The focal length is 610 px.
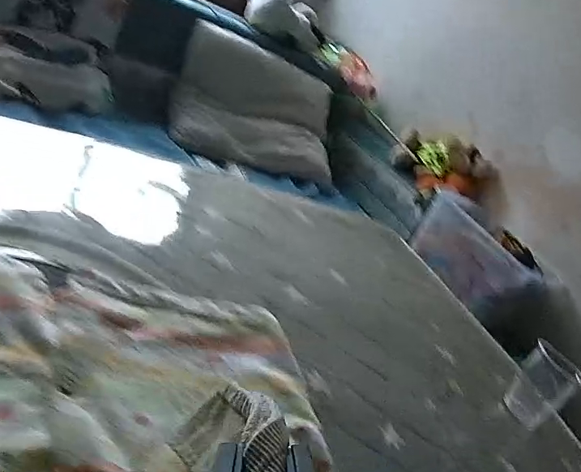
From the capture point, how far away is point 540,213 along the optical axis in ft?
6.156

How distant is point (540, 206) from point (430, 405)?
1.563 metres

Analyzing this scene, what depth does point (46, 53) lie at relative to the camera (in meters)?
1.535

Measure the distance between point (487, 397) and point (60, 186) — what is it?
0.464 meters

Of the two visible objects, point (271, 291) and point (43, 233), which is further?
point (271, 291)

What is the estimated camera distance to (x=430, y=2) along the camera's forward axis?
7.828ft

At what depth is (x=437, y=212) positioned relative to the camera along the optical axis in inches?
72.51

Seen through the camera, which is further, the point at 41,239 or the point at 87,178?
the point at 87,178

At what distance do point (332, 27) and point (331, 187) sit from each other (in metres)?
1.121

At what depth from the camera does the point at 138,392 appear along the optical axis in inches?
12.89

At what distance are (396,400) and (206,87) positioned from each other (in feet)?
5.293

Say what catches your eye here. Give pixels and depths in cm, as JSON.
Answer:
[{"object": "quilted bed", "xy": [382, 301], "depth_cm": 64.6}, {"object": "patterned garment", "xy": [2, 358], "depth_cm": 28.8}]

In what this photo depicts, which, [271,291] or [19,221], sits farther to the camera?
[271,291]

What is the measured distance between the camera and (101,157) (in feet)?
1.883

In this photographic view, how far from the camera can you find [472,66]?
218.3 cm

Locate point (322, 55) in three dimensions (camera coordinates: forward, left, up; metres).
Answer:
(2.346, -0.132, 0.725)

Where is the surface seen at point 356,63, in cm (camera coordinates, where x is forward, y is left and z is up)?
(245.4, -27.6, 72.5)

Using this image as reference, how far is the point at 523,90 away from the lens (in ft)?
6.553
